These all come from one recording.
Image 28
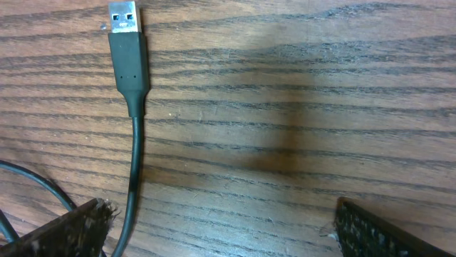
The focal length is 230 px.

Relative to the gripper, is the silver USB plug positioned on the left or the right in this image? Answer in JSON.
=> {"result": "left"}
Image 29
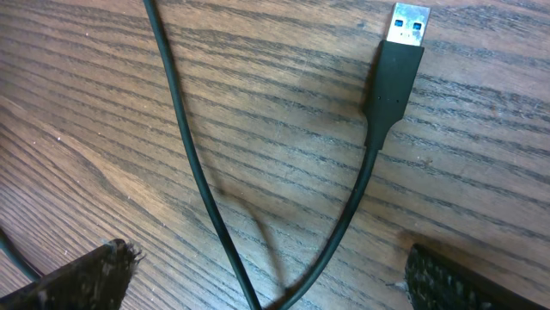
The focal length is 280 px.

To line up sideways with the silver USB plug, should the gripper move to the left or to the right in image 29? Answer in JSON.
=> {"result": "right"}
